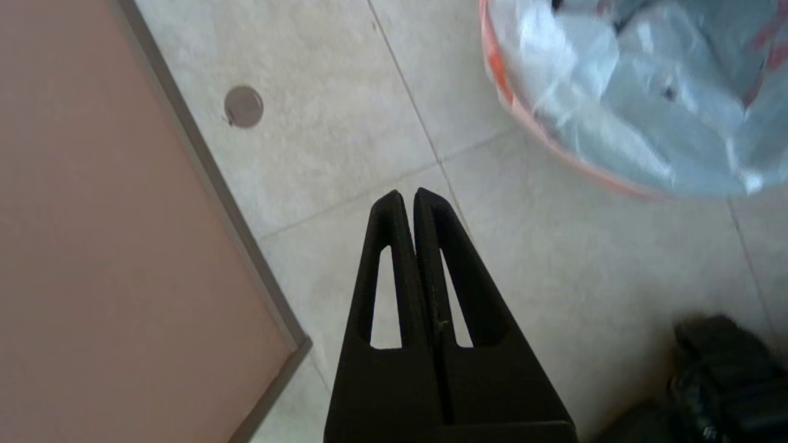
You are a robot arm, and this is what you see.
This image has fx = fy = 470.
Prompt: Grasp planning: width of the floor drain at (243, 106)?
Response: Approx. 6.1 centimeters.

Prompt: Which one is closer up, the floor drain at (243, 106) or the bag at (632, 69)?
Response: The bag.

